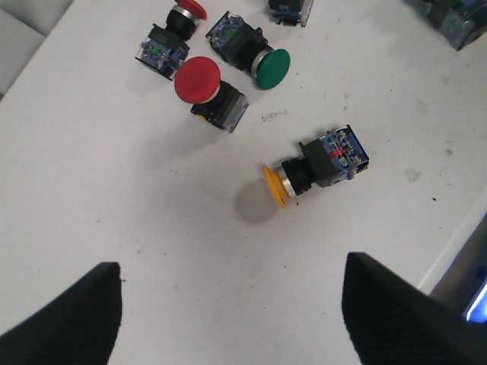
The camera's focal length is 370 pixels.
Give your best guess for how wide the red button @ (196, 81) is. Roughly is fine. Say it as you would aloud.

Three centimetres.

